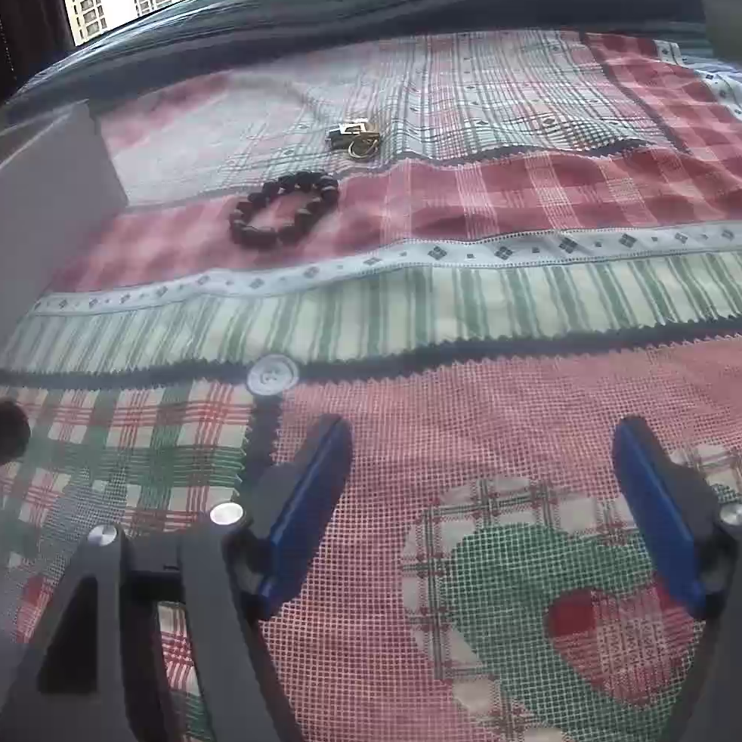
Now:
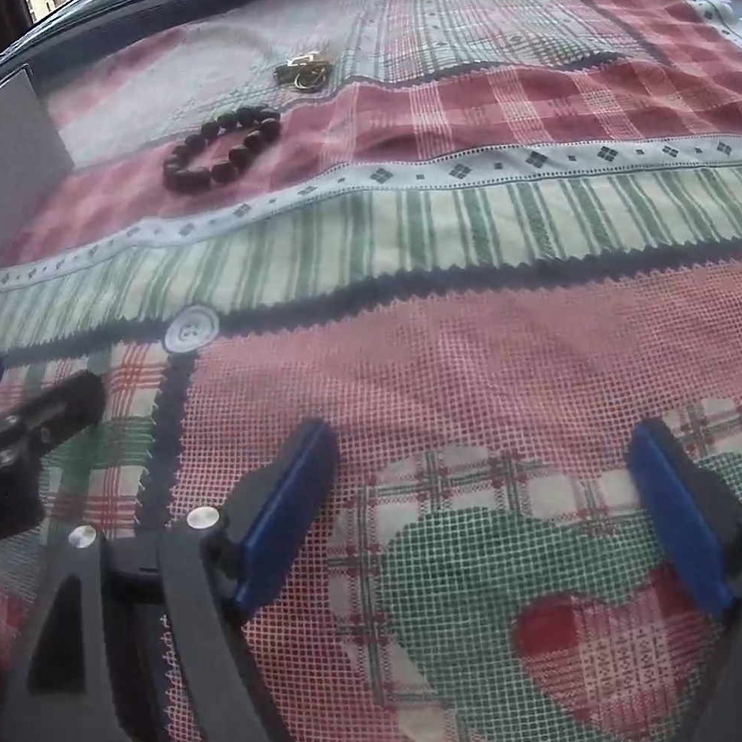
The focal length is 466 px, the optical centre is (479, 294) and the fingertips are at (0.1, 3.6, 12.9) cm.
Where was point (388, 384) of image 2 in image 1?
[450, 428]
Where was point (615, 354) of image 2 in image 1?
[630, 407]
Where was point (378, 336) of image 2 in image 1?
[441, 391]
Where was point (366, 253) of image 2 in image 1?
[428, 322]
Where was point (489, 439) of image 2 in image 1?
[530, 471]
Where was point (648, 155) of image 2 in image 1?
[662, 242]
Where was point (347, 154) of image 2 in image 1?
[406, 230]
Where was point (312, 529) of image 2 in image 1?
[387, 542]
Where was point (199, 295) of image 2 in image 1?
[277, 346]
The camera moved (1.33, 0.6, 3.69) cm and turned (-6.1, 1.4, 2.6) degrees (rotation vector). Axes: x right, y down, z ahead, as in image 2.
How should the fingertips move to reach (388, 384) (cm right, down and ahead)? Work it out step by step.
In image 1: (450, 428)
Lens distortion: small
Corrected for the turn = (450, 428) rotated by (6.1, -1.4, -2.6) degrees = (444, 377)
Disparity in x = 444 - 388 = 56 px
Pixels from centre = 444 - 479 = -35 px
Depth = (focal length * move right - pixels from centre * move ahead) / disparity = (466 * 1.33 - (-35) * 3.69) / 56 = (619.78 - (-129.15)) / 56 = 748.93 / 56 = 13.4 cm
Right of the camera = (x - centre x) * depth / focal length = (388 - 479) * 13.4 / 466 = -2.6 cm
Down from the camera = (y - centre y) * depth / focal length = (384 - 294) * 13.4 / 466 = 2.6 cm
Offset = (right, down, depth) - fingertips = (-2.6, 2.6, 13.4) - (0.1, 3.6, 12.9) = (-2.7, -1.0, 0.5) cm
If I closed now, would that point be between the fingertips? maybe
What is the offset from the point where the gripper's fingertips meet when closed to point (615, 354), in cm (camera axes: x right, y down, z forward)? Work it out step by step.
In image 1: (630, 407)
Lens distortion: small
Corrected for the turn = (630, 407) rotated by (6.1, -1.4, -2.6) degrees = (619, 348)
Disparity in y = 348 - 354 = -6 px, too small to triangulate
Estimated depth ≈ 13.1 cm
Right of the camera ≈ 4.0 cm
Down from the camera ≈ 1.8 cm
Offset = (right, down, depth) - fingertips = (4.0, 1.8, 13.1) - (0.1, 3.6, 12.9) = (3.9, -1.8, 0.2) cm
If I closed now, would that point be between the fingertips? no
